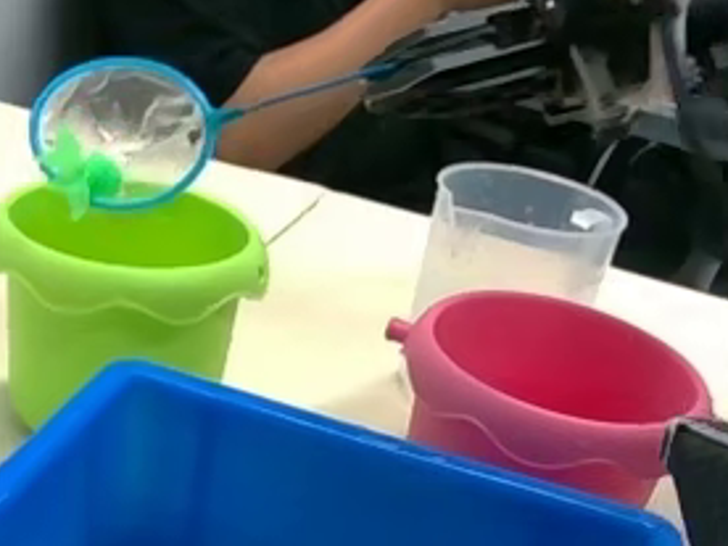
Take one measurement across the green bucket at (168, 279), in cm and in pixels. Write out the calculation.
True size ≈ 10.8 cm
Edge pixels: (9, 312), (268, 259)
Size in pixels = √((268 - 9)² + (312 - 259)²) = 264 px
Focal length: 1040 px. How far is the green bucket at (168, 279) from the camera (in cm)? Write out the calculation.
Depth = focal length × true size / size in pixels = 1040 × 10.8 / 264 = 42.5 cm
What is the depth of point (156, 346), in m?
0.42
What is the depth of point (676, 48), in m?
0.39
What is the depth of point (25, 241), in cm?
40.7
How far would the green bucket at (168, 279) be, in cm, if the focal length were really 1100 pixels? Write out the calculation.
Depth = focal length × true size / size in pixels = 1100 × 10.8 / 264 = 45.0 cm
